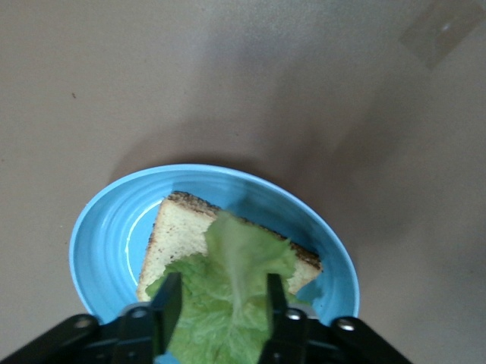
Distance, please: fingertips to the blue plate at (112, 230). That's about 9.4 centimeters.
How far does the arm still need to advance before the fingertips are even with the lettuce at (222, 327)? About 1.0 centimeters.
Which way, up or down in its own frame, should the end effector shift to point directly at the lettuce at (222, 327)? The gripper should go down.
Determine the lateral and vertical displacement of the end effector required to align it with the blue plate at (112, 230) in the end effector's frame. It's 8.1 centimeters left and 2.2 centimeters up.
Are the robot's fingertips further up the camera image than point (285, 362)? Yes.
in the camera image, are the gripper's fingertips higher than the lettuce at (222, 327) Yes.
